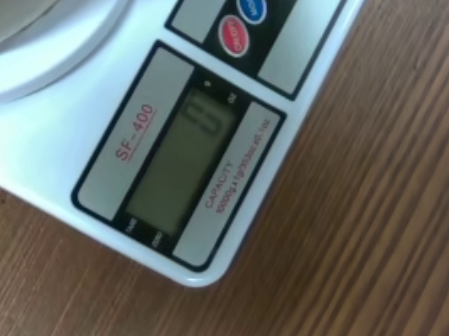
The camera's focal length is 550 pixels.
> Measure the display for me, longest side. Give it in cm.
5.1
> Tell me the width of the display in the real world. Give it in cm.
2.0
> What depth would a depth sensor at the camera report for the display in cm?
19.8
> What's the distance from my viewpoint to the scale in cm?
19.7
